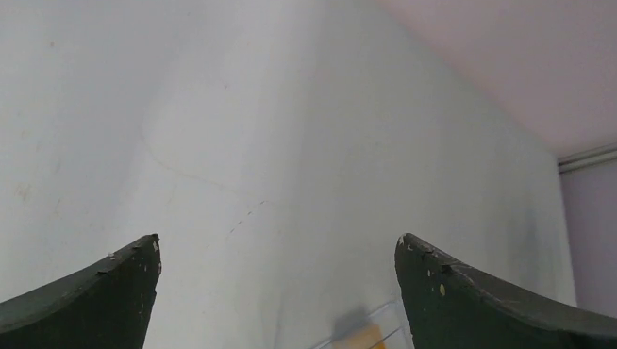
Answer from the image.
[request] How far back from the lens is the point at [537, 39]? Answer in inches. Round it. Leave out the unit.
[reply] 27
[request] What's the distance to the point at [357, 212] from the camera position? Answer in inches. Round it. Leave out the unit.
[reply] 19
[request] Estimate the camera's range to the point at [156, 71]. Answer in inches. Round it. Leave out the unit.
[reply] 15
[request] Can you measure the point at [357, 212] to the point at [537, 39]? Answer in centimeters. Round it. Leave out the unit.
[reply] 46
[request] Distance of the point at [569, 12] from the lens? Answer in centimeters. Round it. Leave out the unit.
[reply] 65
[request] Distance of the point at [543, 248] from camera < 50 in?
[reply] yep
